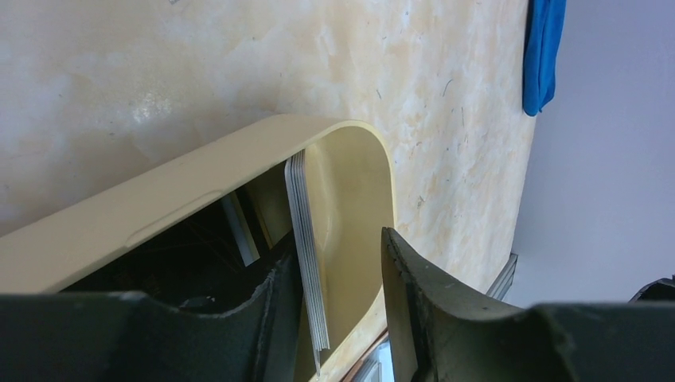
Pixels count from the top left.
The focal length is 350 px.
If I drew a straight line from point (202, 249) to point (445, 206), how long would it be?
(A) 21 inches
(B) 78 inches
(C) 11 inches
(D) 40 inches
(C) 11 inches
Estimate the camera's range to point (260, 124).
(A) 5 inches
(B) 18 inches
(C) 3 inches
(D) 9 inches
(A) 5 inches
What's the distance to point (103, 121) from the camera position?
(A) 8 inches
(B) 4 inches
(B) 4 inches
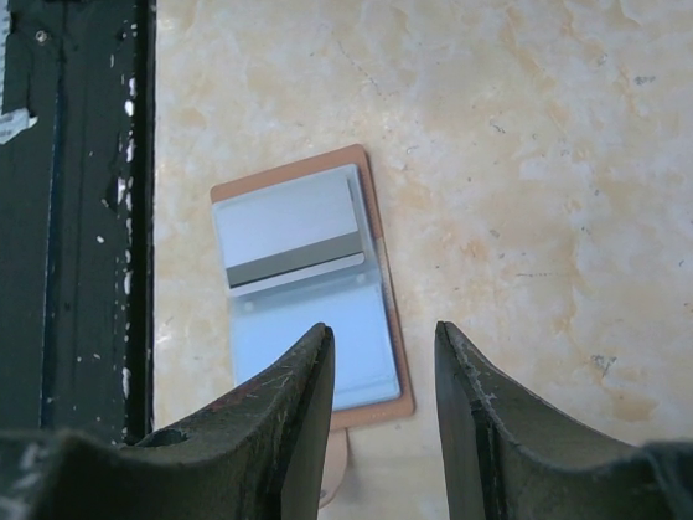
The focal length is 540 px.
If I drew a straight line from point (79, 407) to point (472, 310), how long would it be?
(A) 5 inches
(B) 10 inches
(B) 10 inches
Estimate the camera's range to point (663, 127).
(A) 6 inches
(B) 11 inches
(B) 11 inches
What's the distance to point (9, 222) from the camera position?
(A) 16 inches
(B) 8 inches
(A) 16 inches
